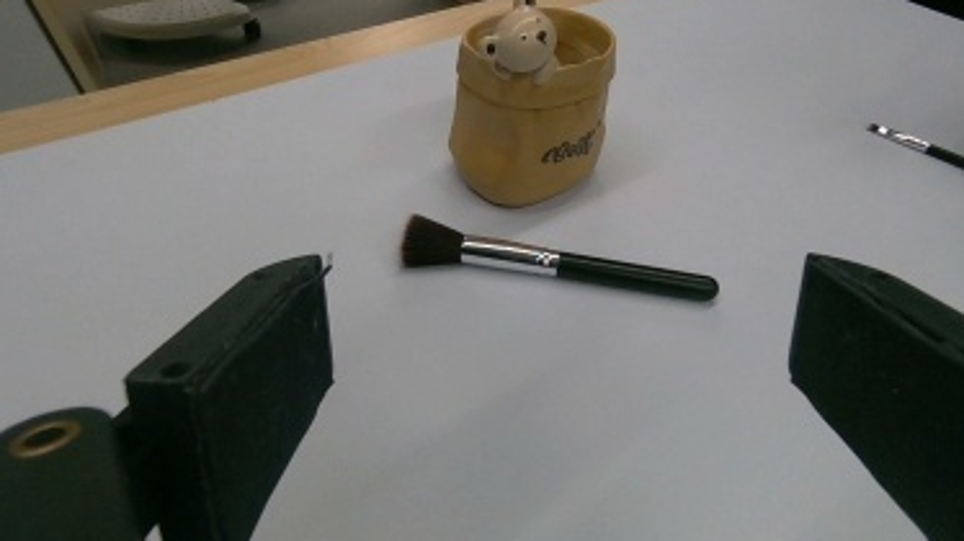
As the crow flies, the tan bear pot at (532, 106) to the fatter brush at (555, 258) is 7.1 cm.
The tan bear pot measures 7.5 cm across.
